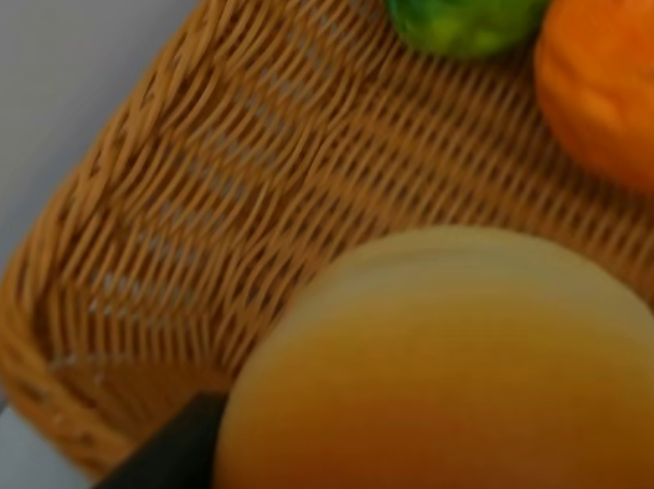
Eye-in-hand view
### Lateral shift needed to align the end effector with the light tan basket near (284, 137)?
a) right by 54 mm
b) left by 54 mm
b) left by 54 mm

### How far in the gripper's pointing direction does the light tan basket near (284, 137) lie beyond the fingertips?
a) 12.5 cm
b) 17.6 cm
b) 17.6 cm

